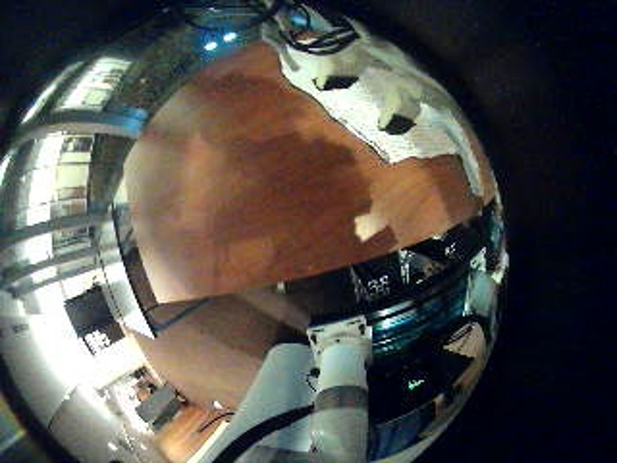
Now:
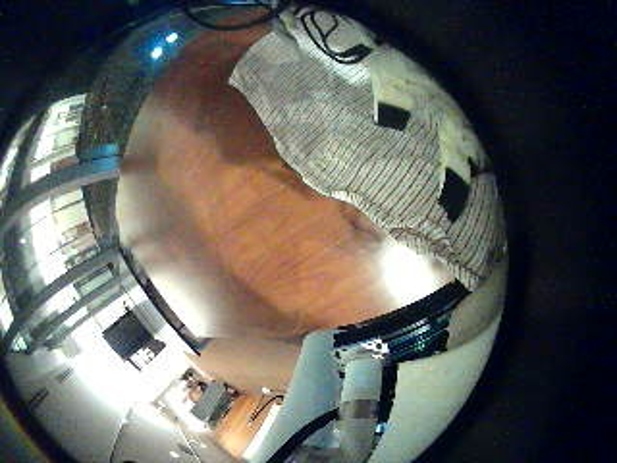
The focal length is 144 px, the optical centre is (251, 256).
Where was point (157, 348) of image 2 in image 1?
[114, 336]
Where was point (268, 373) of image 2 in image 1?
[223, 386]
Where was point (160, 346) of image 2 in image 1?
[119, 334]
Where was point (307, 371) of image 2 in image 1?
[268, 382]
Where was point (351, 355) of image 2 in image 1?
[330, 338]
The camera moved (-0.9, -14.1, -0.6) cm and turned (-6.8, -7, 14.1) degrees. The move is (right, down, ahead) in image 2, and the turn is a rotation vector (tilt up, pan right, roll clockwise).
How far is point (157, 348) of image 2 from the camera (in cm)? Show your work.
Match in image 1: (114, 336)
Lens distortion: too large to triangulate
Estimated depth ≈ 415.5 cm
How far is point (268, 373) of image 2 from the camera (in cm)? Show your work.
Match in image 1: (223, 386)
Lens distortion: too large to triangulate
Estimated depth ≈ 201.5 cm
